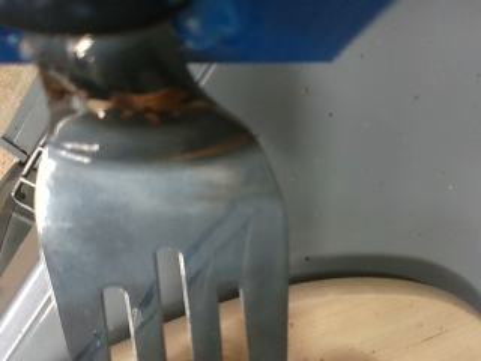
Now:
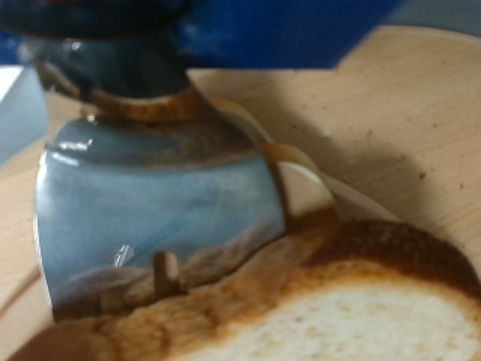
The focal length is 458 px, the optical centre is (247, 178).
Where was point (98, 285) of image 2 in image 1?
out of view
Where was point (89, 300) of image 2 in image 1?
out of view
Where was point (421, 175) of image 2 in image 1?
out of view
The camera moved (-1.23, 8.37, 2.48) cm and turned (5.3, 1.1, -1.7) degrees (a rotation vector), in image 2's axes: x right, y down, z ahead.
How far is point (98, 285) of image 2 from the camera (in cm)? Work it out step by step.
Same point in image 1: out of view, so can't triangulate
Depth ≈ 8.2 cm
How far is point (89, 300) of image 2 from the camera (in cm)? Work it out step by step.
Same point in image 1: out of view, so can't triangulate
Depth ≈ 8.2 cm
